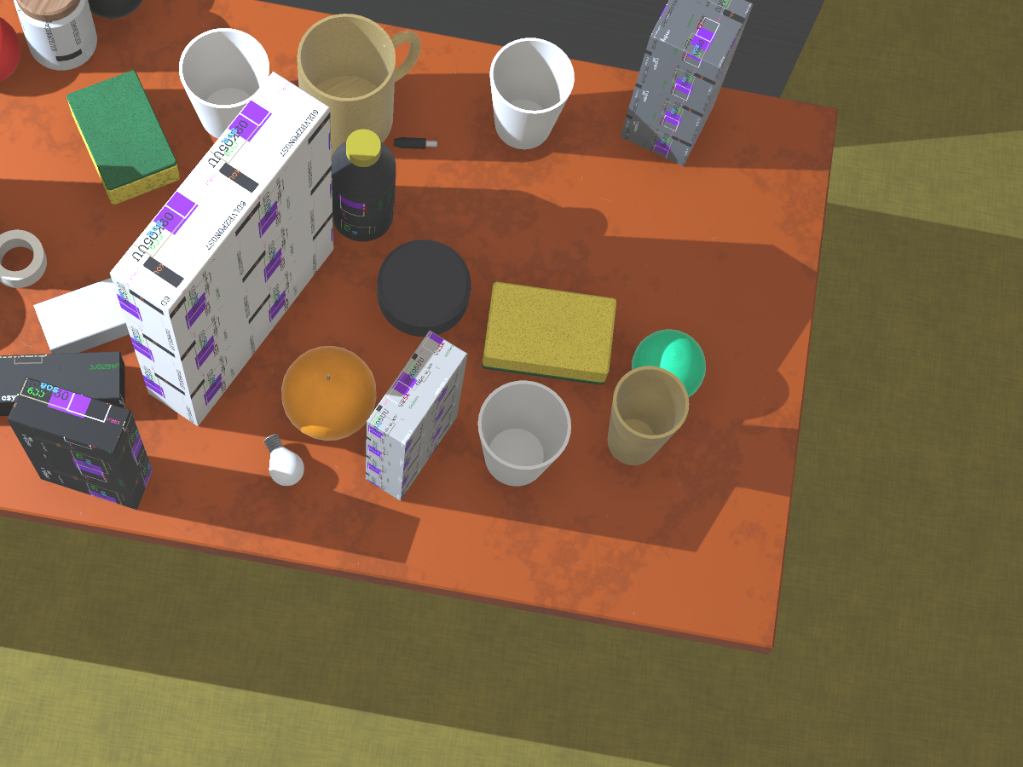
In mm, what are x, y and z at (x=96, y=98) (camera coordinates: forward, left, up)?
(1730, 382, 263)

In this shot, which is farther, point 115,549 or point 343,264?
point 115,549

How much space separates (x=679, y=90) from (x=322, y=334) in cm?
39.0

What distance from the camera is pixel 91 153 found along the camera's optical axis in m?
1.71

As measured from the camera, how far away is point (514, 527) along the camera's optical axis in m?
1.67

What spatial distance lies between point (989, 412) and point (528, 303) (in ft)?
3.02

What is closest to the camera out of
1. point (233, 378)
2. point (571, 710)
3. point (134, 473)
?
point (134, 473)

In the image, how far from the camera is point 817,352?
2406 millimetres

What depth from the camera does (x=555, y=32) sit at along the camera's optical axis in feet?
7.48

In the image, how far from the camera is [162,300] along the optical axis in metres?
1.41

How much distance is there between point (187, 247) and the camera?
1.42 meters

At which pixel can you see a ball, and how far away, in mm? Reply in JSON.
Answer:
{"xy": [673, 357], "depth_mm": 1662}

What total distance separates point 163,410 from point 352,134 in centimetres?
30.1

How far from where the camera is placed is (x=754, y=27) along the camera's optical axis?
7.197 ft

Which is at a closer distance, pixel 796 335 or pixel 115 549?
pixel 796 335

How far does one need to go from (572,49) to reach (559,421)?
81.3 cm

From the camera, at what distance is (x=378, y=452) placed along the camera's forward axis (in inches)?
61.83

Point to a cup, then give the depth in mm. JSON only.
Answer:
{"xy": [523, 431], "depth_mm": 1694}

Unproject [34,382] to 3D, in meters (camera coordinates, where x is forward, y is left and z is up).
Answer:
(1.498, 0.381, 0.001)
